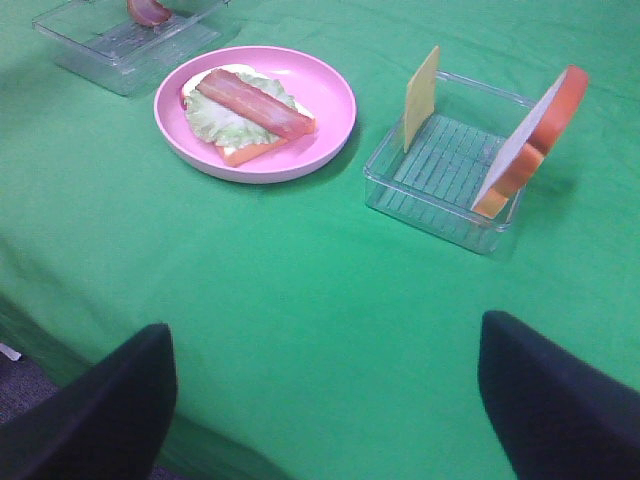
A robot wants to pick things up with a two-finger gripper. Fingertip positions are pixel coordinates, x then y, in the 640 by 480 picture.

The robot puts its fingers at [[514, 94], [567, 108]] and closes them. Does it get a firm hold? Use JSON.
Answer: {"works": false, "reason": "misses"}

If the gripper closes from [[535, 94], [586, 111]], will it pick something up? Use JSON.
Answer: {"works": true}

